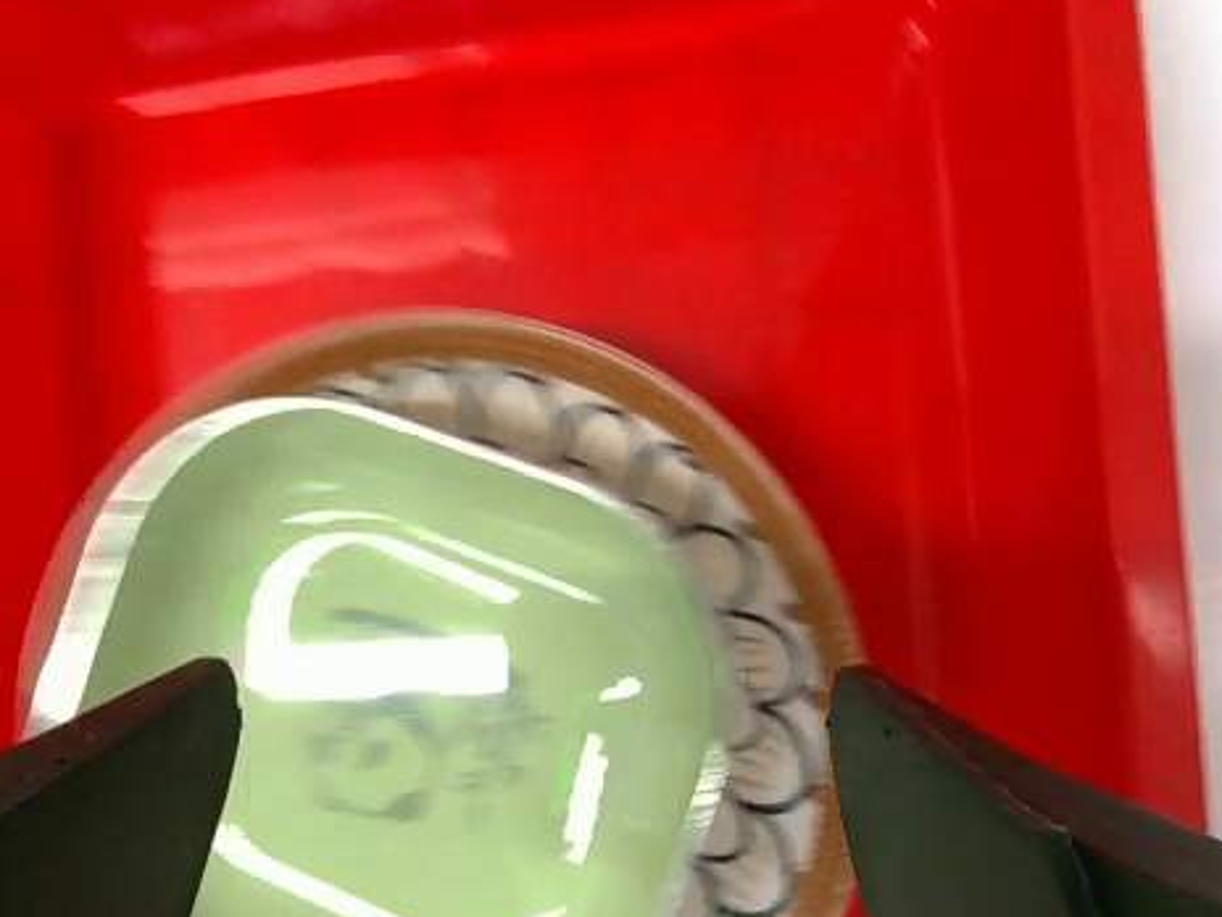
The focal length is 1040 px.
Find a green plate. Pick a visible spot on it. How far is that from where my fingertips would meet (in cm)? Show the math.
Where the fingertips would meet: at (527, 686), depth ≈ 14.9 cm
Green plate: at (472, 652), depth ≈ 23.8 cm
Ahead = object depth − fingertip depth = 23.8 − 14.9 = 8.9 cm
Right of the fingertips ≈ -1.6 cm
Down from the fingertips ≈ 0.3 cm
Total distance = √(ahead² + right² + down²) = √(8.9² + (-1.6)² + 0.3²) = 9.0 cm
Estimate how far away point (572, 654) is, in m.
0.23
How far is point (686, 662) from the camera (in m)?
0.22
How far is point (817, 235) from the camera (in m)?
0.27
